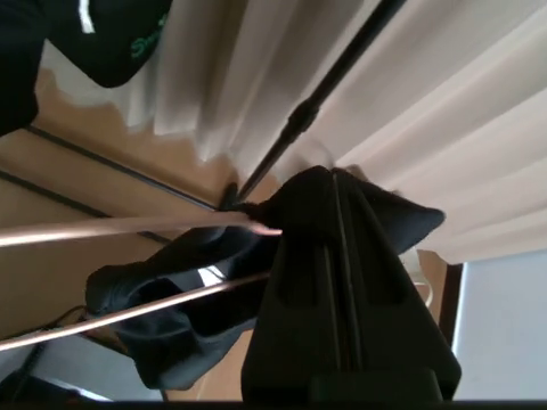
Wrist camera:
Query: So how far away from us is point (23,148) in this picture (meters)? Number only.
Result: 1.077
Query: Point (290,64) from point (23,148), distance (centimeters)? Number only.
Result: 79.9
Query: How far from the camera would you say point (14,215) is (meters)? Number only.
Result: 1.028
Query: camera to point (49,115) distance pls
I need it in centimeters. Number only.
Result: 112.3
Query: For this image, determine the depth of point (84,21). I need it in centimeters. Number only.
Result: 47.1
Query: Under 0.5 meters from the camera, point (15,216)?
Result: Nope
